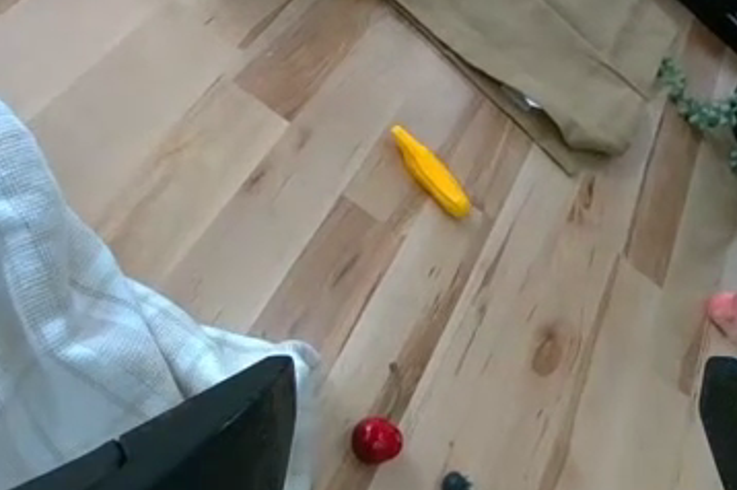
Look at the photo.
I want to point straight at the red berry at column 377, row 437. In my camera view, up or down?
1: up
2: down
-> 2
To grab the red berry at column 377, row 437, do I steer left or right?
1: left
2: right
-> 1
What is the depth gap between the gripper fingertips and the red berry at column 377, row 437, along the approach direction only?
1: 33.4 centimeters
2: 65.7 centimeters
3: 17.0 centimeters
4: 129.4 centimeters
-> 3
